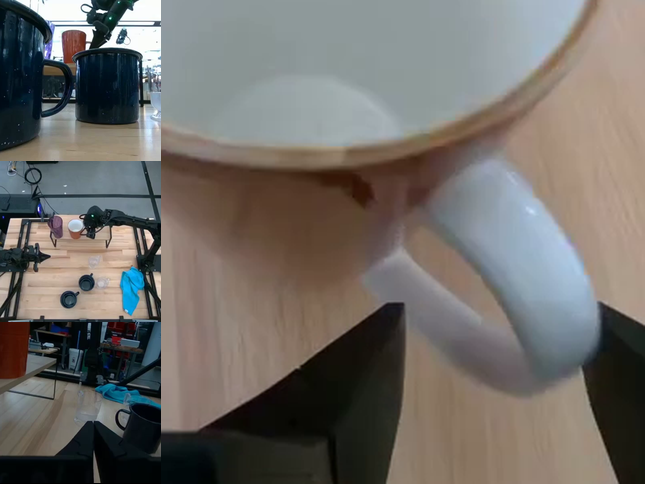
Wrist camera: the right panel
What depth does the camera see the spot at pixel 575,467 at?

0.277 m.

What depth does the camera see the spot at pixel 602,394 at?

0.092 m.

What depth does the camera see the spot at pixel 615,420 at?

0.087 m.

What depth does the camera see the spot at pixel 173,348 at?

0.304 m.

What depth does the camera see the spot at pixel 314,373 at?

0.074 m.

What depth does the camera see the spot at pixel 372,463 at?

0.080 m.

